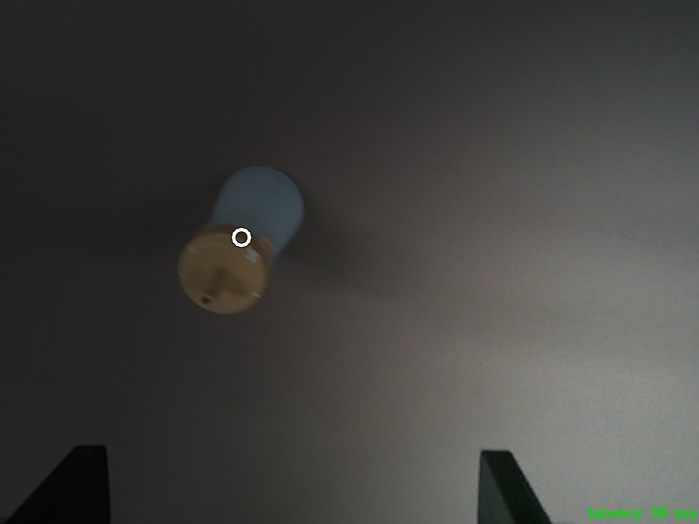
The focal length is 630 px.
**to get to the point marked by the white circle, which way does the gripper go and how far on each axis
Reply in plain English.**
You'd move 4.6cm to the left, 3.2cm up and 21.6cm forward.

